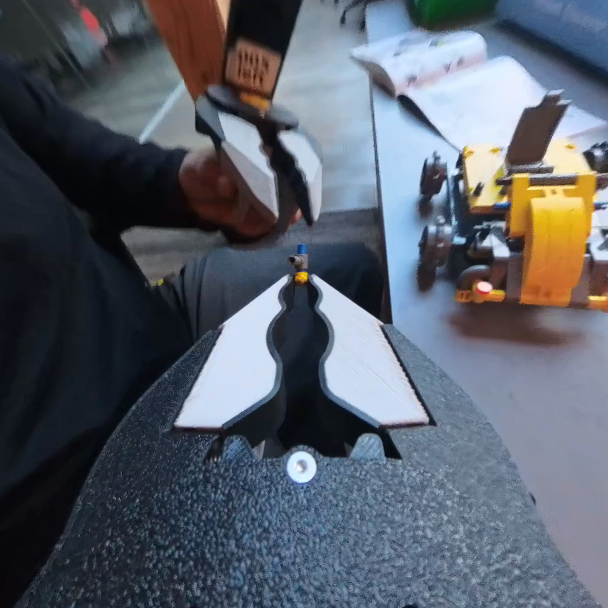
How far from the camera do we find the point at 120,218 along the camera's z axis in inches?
12.07

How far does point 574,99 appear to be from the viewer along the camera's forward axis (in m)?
0.272

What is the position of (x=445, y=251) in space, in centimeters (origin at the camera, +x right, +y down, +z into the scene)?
(9.6, -3.6, 17.3)

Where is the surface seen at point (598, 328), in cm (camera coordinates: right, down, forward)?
(18.5, 1.5, 16.0)

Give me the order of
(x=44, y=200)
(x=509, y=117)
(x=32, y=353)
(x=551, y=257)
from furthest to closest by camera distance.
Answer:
(x=509, y=117) → (x=44, y=200) → (x=32, y=353) → (x=551, y=257)

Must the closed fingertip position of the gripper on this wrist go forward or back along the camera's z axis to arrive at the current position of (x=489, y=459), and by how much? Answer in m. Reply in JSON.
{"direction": "back", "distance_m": 0.096}

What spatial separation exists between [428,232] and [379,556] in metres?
0.180

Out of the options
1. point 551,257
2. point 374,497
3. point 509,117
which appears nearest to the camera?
point 374,497

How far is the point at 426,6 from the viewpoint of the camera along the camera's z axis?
0.427 m

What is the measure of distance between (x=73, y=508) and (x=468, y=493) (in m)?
0.258

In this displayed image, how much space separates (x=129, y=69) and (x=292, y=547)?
15.641 feet

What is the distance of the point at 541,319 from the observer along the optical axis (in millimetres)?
169

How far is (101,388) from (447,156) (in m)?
0.384

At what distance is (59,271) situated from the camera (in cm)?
20.1

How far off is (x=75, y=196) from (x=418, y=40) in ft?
1.753

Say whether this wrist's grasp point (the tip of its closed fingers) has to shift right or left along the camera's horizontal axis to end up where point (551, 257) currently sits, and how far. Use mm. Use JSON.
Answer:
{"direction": "right", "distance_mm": 138}

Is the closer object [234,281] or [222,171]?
[222,171]

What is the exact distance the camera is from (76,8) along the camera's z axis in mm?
2772

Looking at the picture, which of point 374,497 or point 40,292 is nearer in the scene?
point 374,497

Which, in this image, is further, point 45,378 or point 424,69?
point 424,69

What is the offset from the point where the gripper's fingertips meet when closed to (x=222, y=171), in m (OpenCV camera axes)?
(-0.070, -0.100, 0.068)

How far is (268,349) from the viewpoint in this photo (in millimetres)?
86

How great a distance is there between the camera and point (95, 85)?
10.017 ft

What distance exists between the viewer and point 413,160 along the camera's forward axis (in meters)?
0.274

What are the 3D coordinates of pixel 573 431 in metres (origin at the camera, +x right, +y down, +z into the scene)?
(0.145, 0.069, 0.138)

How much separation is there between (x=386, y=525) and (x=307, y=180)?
160 mm

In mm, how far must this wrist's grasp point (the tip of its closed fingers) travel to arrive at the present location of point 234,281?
221
